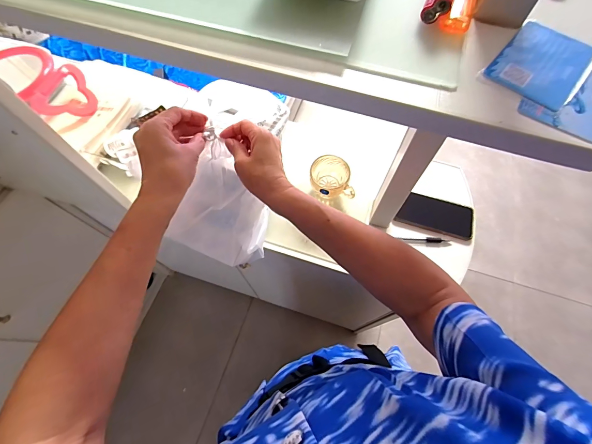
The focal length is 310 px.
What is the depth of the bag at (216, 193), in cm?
47.9
